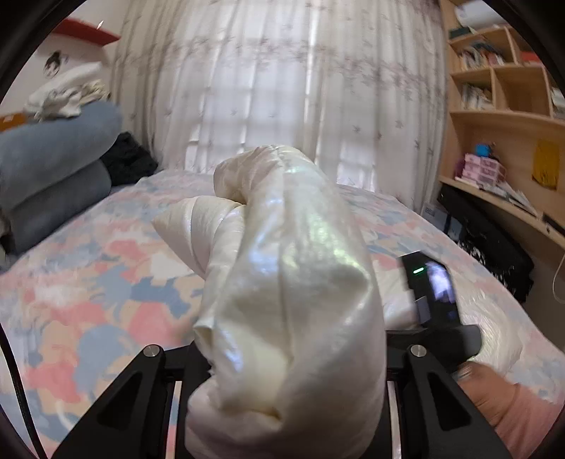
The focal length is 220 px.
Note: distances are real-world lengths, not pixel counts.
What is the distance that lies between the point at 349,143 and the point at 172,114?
111.4 cm

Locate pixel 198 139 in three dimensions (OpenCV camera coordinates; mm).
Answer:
(-528, -648, 1225)

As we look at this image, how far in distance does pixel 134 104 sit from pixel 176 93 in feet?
1.152

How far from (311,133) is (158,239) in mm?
1092

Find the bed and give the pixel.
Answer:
[88,282]

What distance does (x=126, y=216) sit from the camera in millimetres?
558

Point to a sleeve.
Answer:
(292, 268)

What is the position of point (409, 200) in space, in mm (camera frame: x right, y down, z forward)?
(799, -249, 1169)

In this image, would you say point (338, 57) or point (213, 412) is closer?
point (213, 412)

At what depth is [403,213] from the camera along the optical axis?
917 mm

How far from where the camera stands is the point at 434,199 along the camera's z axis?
1.186 meters

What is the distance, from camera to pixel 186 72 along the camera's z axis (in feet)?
3.103

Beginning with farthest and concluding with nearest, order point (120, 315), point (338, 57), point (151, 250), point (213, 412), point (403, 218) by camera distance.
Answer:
point (338, 57) > point (403, 218) > point (151, 250) > point (120, 315) > point (213, 412)

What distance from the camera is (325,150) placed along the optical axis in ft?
4.180

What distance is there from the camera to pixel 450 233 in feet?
3.321

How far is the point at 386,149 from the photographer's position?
3.863ft

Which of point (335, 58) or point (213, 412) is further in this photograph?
point (335, 58)

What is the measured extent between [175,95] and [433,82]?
5.476ft

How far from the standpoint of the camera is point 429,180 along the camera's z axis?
1.180 meters
